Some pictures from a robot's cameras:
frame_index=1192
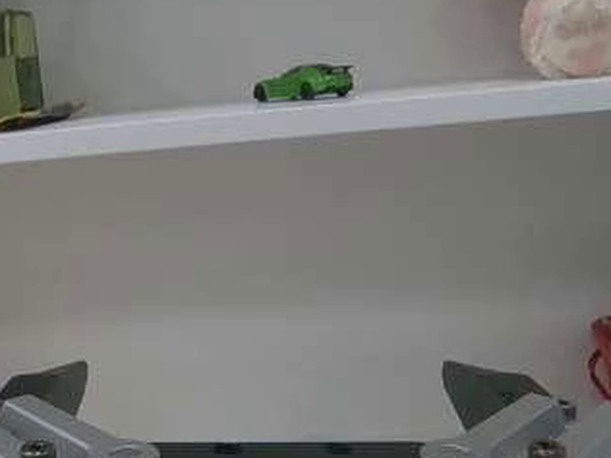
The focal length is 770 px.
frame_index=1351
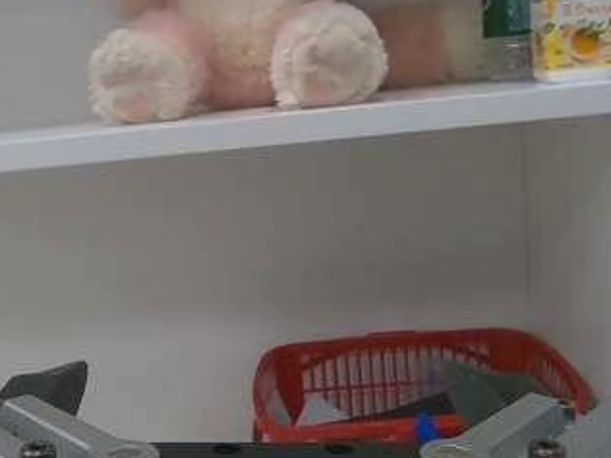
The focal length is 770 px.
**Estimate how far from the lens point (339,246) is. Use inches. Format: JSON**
{"answer_in": 28}

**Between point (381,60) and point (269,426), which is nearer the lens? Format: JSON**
{"answer": "point (381,60)"}

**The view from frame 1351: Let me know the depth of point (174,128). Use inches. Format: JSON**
{"answer_in": 18}

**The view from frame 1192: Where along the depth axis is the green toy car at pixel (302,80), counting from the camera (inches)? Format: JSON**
{"answer_in": 21}

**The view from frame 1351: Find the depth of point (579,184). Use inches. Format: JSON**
{"answer_in": 23}

